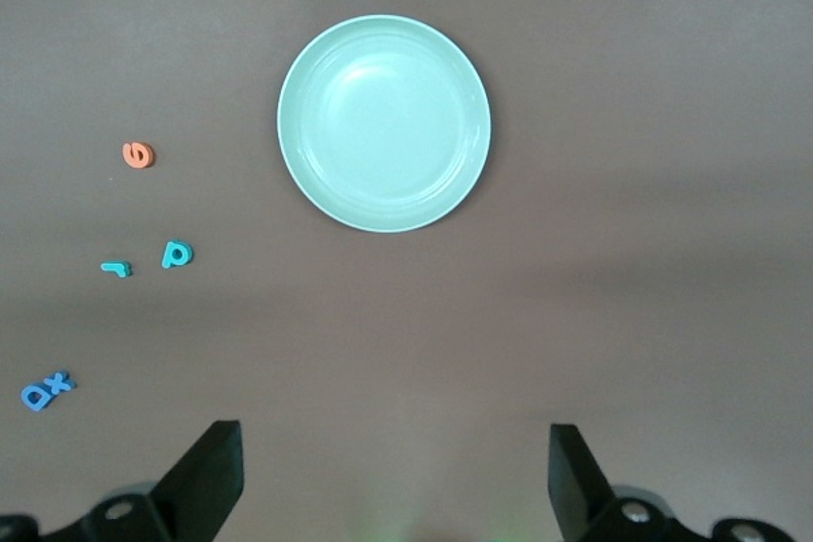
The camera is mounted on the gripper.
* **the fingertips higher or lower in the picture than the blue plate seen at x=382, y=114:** lower
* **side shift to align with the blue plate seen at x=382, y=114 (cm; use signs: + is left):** 4
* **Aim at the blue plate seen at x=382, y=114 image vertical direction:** up
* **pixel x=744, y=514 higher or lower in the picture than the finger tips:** lower
